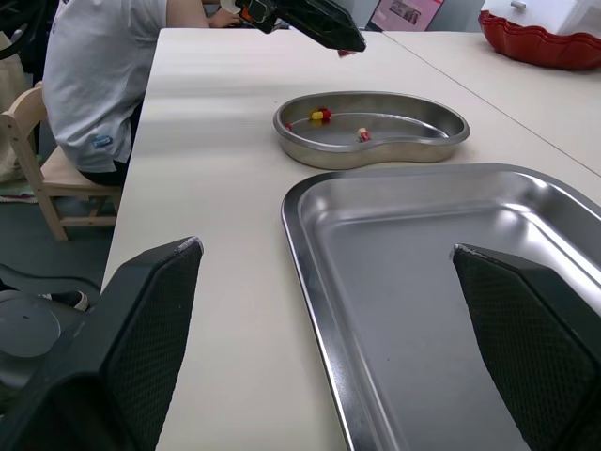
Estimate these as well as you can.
Subtracting the depth of the spot at (552,332) from that of the seated person @ (102,66) gives 0.78 metres.
The spot at (501,146) is at a depth of 0.36 metres.
Relative to the camera, the spot at (118,296) sits at a depth of 0.06 metres.
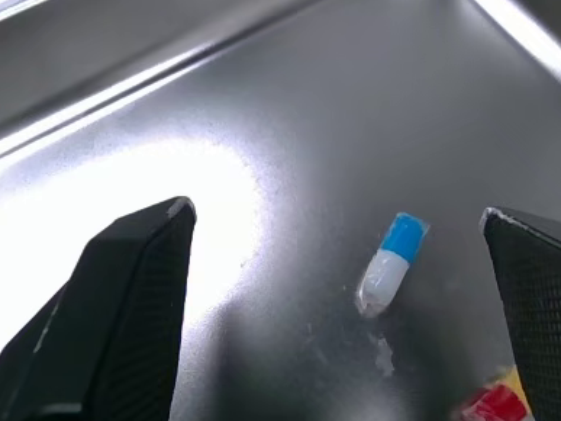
The spot at (174,39) is at a depth of 0.16 metres.
Relative to the camera, the spot at (52,3) sits at a depth of 0.14 metres.
